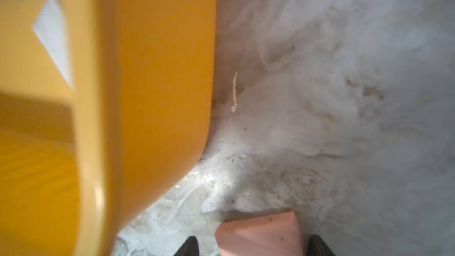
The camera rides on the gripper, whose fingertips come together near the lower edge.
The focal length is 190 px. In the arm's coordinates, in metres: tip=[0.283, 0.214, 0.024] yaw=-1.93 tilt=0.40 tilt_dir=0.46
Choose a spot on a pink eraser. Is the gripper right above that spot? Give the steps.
Pink eraser: pixel (260, 244)
Going straight down, the gripper lands at: (255, 246)
Offset right in the picture: about 0.003 m
Offset up in the picture: about 0.001 m
Picture right, in the arm's axes = (cos(yaw), sin(yaw)) = (cos(-1.93), sin(-1.93)) = (-0.352, -0.936)
Picture up, in the arm's axes = (-sin(yaw), cos(yaw)) = (0.936, -0.352)
Move = offset right * picture right + offset up * picture up = 0.003 * (-0.352, -0.936) + 0.001 * (0.936, -0.352) = (0.000, -0.003) m
New position = tip + move = (0.283, 0.214) + (0.000, -0.003) = (0.283, 0.211) m
Distance to move = sqrt(0.000^2 + (-0.003)^2) = 0.003 m
Lined up (within 0.02 m)? 0.003 < 0.02, so yes
